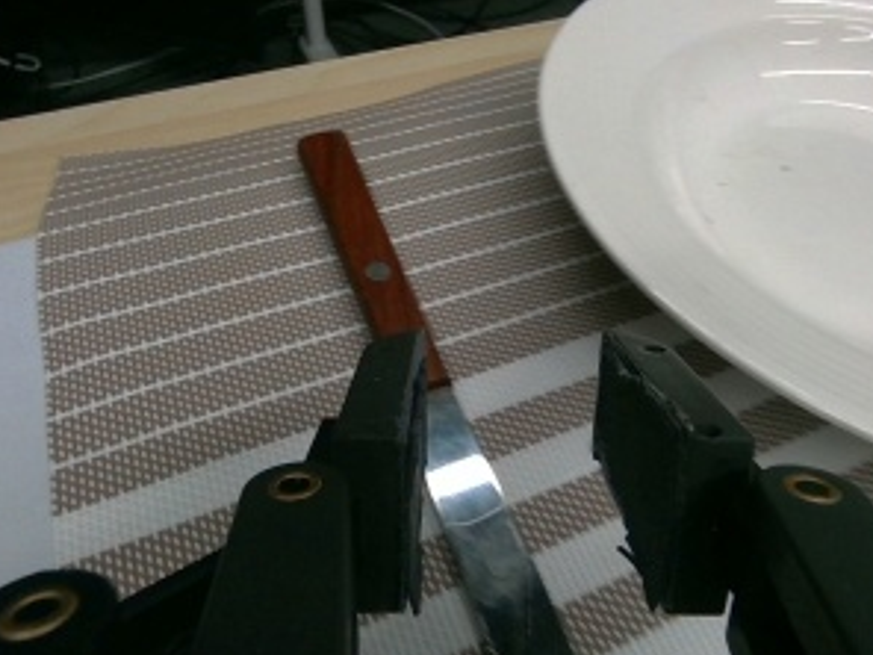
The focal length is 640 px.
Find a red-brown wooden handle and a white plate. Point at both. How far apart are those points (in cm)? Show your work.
Red-brown wooden handle: at (337, 181), depth ≈ 18.4 cm
White plate: at (815, 140), depth ≈ 20.6 cm
Difference across the image ≈ 15.2 cm
Depth difference = 20.6 − 18.4 = 2.2 cm
Distance = √(difference across the image² + depth difference²) = √(15.2² + 2.2²) = 15.4 cm
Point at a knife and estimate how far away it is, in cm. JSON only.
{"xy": [505, 594], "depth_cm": 12.7}
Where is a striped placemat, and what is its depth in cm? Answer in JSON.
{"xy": [202, 326], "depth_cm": 16.4}
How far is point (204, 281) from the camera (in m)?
0.172
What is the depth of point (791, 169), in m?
0.198
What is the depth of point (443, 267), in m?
0.178
